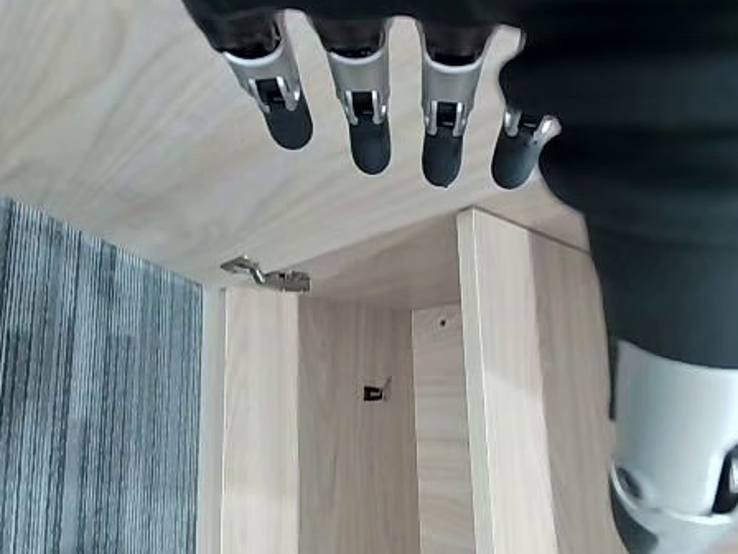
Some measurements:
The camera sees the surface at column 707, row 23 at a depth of 0.048 m.
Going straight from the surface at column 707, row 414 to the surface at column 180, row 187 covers 0.454 m.
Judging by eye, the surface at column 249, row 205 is 0.465 m from the camera.
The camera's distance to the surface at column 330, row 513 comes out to 0.687 m.
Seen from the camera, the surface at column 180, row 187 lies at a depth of 0.461 m.
